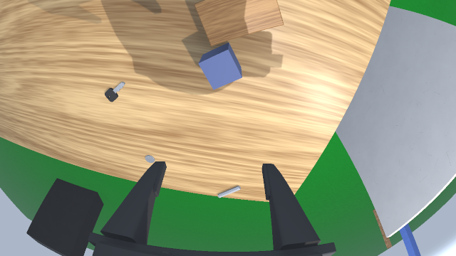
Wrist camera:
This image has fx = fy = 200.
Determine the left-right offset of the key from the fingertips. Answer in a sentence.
I need to move sideways to line up with the key, and the move is 6.5 inches left.
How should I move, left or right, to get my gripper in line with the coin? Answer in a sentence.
The coin is positioned to the gripper's left.
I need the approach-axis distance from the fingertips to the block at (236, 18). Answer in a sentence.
The block at (236, 18) lies ahead of the gripper tips, along the gripper axis, by 4.9 inches.
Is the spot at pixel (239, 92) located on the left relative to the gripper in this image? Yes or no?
No.
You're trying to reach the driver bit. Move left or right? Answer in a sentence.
In this image, the driver bit sits on the gripper's right.
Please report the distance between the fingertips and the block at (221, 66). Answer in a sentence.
The separation between the fingertips and the block at (221, 66) measures 4.7 inches.
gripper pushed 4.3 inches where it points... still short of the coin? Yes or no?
Yes.
